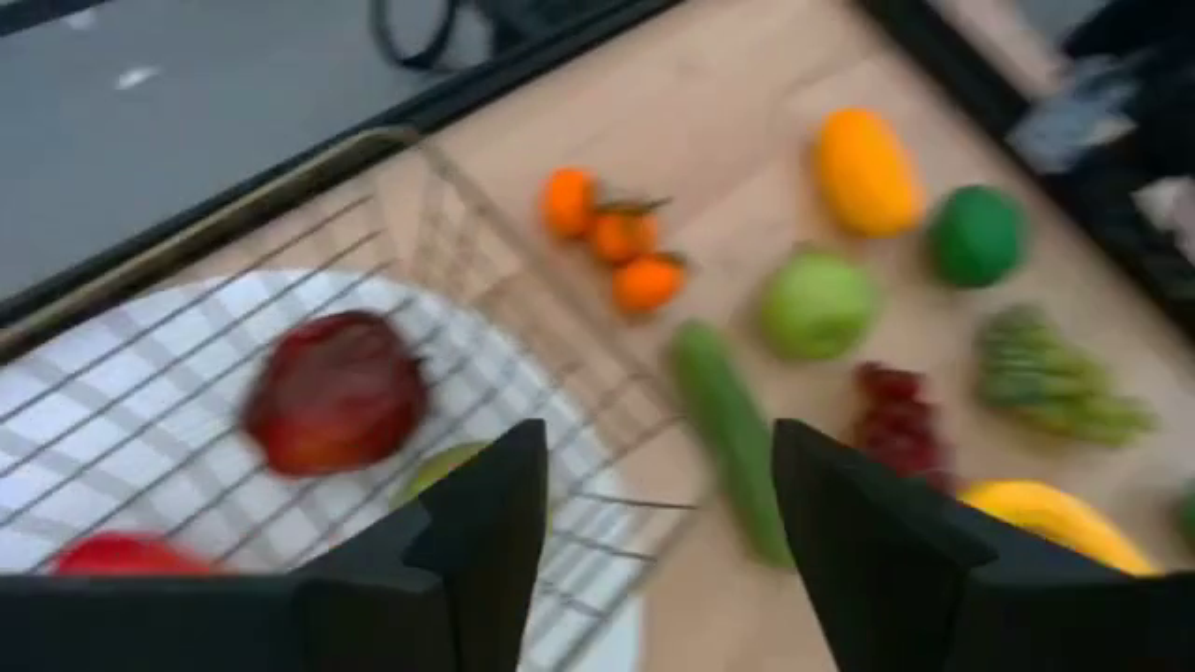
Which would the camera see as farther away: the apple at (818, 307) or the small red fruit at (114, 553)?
It would be the apple.
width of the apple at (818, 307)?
Somewhere near 3.0 in.
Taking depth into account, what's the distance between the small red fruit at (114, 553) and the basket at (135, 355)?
About 4.4 in apart.
